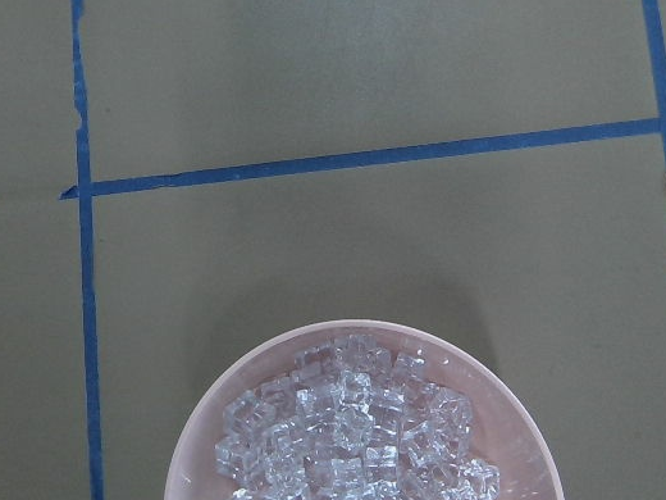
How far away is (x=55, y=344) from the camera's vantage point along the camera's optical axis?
1.390 feet

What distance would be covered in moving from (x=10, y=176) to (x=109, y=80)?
0.338ft

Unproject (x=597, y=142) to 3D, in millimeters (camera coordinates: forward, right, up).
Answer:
(399, 177, 72)

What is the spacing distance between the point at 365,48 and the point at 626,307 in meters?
0.247

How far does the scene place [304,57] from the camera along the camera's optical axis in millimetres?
419

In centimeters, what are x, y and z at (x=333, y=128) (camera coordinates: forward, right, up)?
(41.4, 0.0, 8.5)

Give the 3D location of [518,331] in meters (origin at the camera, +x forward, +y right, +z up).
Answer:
(0.397, 0.122, -0.054)

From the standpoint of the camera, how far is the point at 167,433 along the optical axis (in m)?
0.413

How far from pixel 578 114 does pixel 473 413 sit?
20.9 centimetres

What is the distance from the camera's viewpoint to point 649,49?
1.309 feet

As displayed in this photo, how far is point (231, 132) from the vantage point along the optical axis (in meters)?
0.421

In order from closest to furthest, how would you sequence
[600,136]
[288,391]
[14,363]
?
1. [288,391]
2. [600,136]
3. [14,363]

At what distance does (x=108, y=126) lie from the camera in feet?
1.408

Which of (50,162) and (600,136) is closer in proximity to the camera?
(600,136)

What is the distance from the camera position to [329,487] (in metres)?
0.355

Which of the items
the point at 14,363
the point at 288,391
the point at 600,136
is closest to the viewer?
the point at 288,391

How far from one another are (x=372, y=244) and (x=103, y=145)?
210 millimetres

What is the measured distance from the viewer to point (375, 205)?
0.409 meters

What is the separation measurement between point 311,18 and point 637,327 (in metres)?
0.304

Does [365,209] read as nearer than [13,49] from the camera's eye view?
Yes

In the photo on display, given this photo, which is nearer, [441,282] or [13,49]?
[441,282]

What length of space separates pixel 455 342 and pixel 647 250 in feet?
0.454

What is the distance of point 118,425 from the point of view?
0.416m
